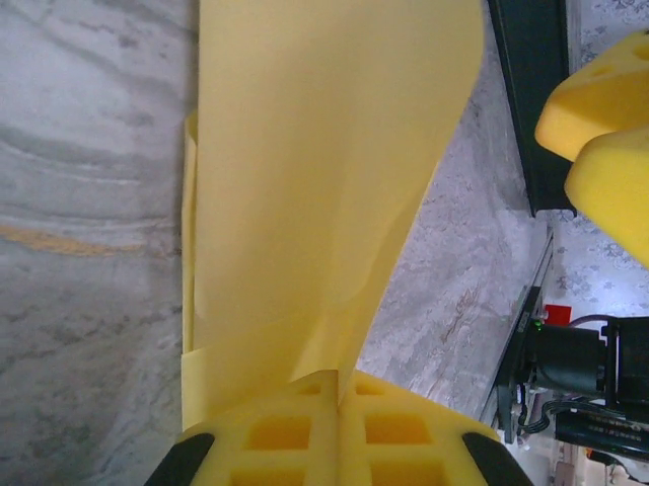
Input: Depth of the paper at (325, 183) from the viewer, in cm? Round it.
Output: 11 centimetres
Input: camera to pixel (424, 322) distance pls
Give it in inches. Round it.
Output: 7 inches
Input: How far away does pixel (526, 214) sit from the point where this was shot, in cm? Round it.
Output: 41 centimetres
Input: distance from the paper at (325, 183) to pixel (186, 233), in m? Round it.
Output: 0.05 metres
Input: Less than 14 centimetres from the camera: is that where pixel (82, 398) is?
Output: yes
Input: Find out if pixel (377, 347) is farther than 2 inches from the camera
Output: yes
